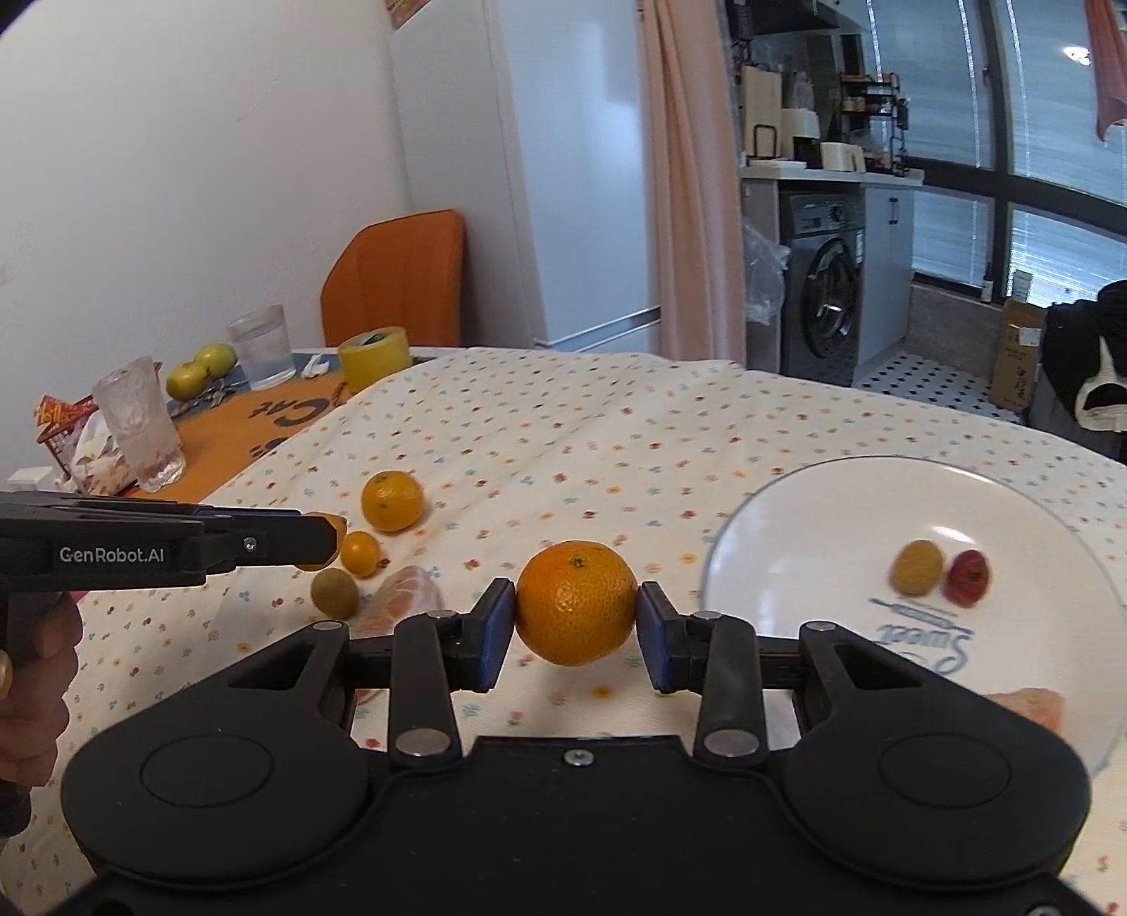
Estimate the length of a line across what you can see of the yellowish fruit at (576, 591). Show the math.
Physical span ~ 3.3 cm
Edges: (573, 665), (579, 541)
Span in pixels = sqrt((579 - 573)**2 + (665 - 541)**2) = 124 px
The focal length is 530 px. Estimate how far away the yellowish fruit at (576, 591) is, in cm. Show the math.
Distance from the camera = focal length * physical span / span in pixels = 530 * 3.3 / 124 = 14.1 cm
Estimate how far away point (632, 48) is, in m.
0.880
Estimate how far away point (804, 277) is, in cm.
149.9
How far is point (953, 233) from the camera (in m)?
1.912
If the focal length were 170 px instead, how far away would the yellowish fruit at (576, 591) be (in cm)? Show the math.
Distance from the camera = focal length * physical span / span in pixels = 170 * 3.3 / 124 = 4.5 cm
